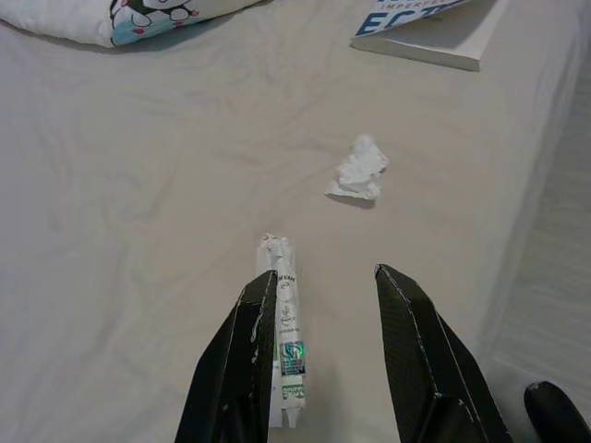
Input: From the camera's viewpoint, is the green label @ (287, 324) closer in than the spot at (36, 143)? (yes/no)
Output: Yes
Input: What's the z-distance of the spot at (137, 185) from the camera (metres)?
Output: Roughly 0.40 metres.
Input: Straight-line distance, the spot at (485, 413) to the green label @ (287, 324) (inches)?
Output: approx 9 inches
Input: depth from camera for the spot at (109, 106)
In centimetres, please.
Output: About 48 centimetres from the camera.
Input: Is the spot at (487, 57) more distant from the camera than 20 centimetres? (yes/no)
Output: Yes
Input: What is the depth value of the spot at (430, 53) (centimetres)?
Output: 40 centimetres.
